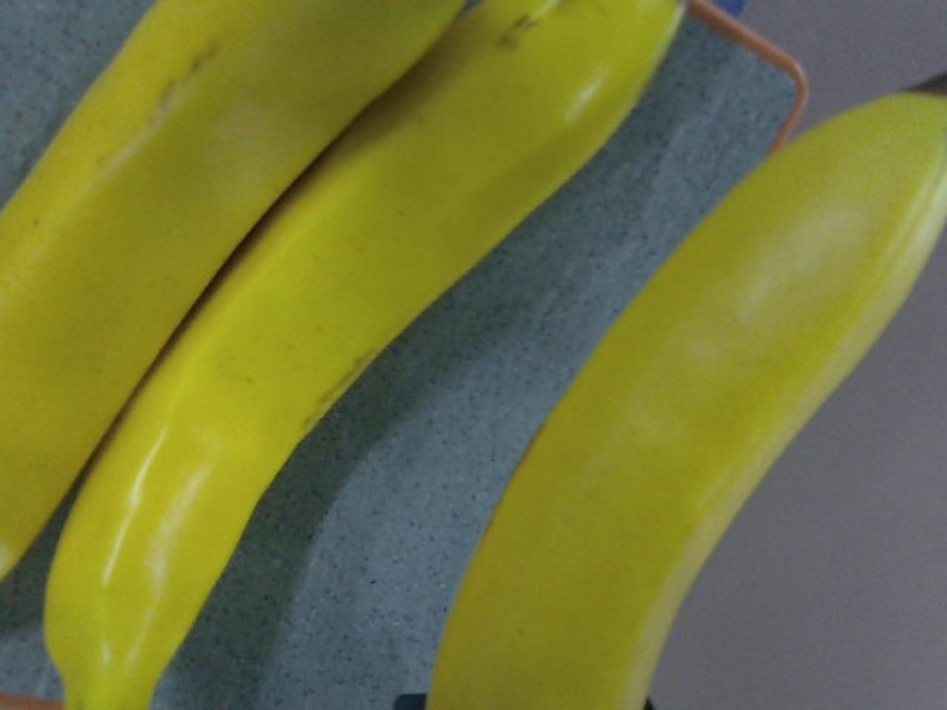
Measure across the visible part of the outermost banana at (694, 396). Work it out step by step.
Real size ≈ 2.8 cm
Edges: (605, 339), (780, 451)
Apparent size = √((780 − 605)² + (451 − 339)²) = 208 px
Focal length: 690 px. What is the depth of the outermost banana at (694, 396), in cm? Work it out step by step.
Depth = focal length × real size ÷ apparent size = 690 × 2.8 ÷ 208 = 9.3 cm
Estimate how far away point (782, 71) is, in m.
0.15
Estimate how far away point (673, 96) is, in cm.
15.8
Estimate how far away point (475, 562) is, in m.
0.10
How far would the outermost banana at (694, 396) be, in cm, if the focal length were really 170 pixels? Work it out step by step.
Depth = focal length × real size ÷ apparent size = 170 × 2.8 ÷ 208 = 2.3 cm
